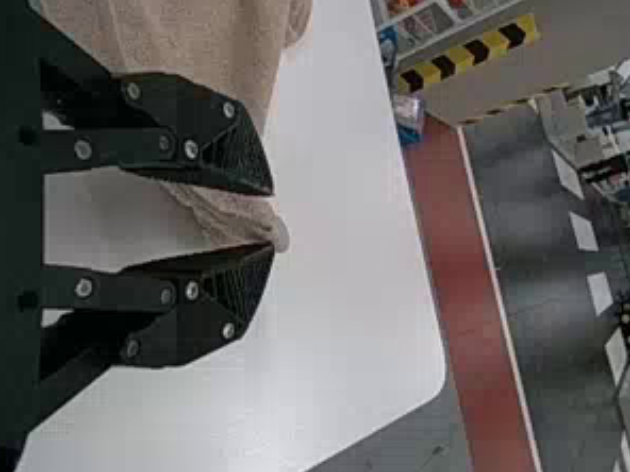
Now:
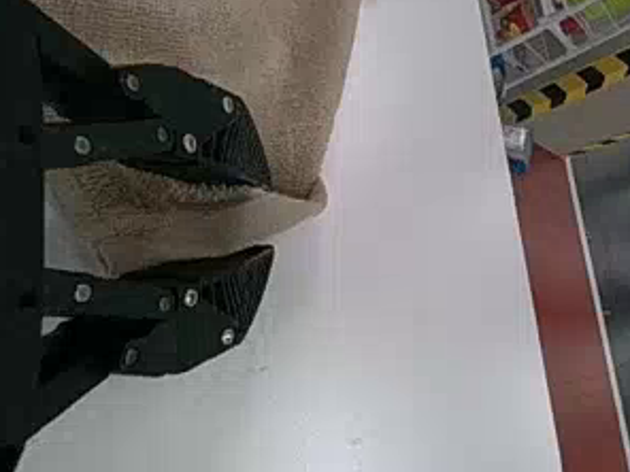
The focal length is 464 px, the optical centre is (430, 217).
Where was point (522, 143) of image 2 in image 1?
[415, 113]
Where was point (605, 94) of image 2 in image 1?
[490, 66]
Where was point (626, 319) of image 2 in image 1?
[516, 274]
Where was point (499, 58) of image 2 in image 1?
[390, 30]
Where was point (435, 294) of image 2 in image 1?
[340, 226]
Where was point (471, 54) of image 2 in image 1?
[361, 32]
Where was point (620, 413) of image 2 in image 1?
[512, 356]
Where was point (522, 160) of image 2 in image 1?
[416, 130]
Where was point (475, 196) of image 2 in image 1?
[369, 151]
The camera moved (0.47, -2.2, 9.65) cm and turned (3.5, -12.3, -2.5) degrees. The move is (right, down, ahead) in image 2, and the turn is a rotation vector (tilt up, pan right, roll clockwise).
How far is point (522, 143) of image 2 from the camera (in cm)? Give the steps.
Match in image 1: (415, 113)
Lens distortion: small
Without the rotation = (415, 113) rotated by (-3.5, 12.3, 2.5) degrees = (519, 143)
Parallax in x = 519 - 522 = -3 px, too small to triangulate
Depth ≈ 220.8 cm
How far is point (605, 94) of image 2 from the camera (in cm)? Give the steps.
Match in image 1: (490, 66)
Lens distortion: small
Without the rotation = (490, 66) rotated by (-3.5, 12.3, 2.5) degrees = (600, 95)
Parallax in x = 600 - 605 = -5 px, too small to triangulate
Depth ≈ 229.4 cm
